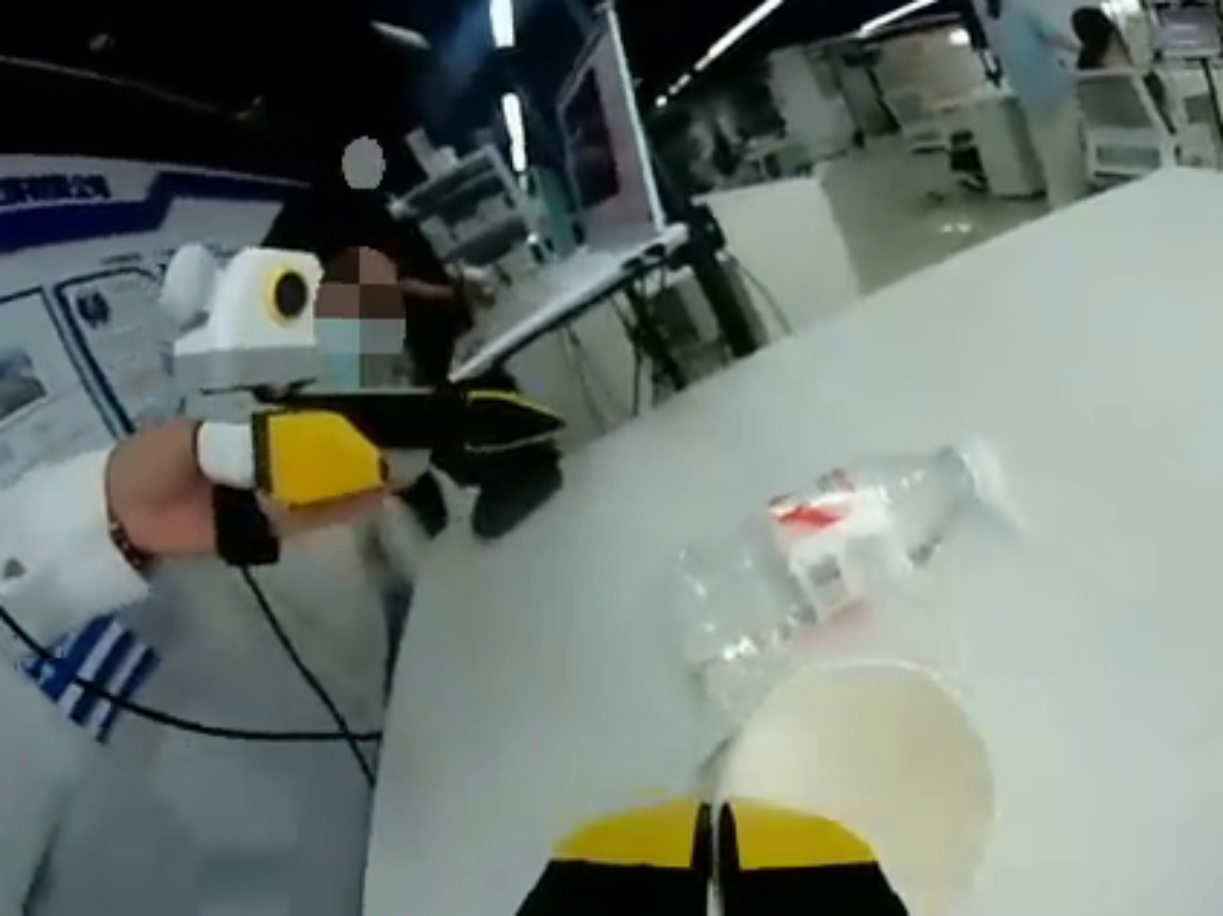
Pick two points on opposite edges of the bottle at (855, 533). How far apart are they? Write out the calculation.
Real span ≈ 17.8 cm
Opposite edges: (681, 652), (983, 446)
Span in the image = √((983 − 681)² + (652 − 446)²) = 366 px
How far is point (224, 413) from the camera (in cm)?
19.0
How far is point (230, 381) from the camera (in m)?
0.197
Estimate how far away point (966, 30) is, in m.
3.356
